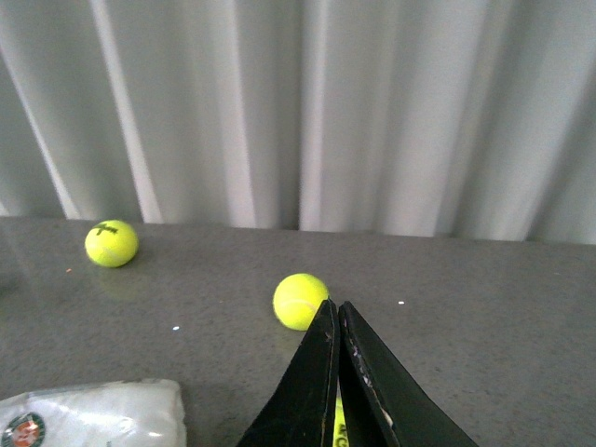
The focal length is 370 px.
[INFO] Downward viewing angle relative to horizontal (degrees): 31
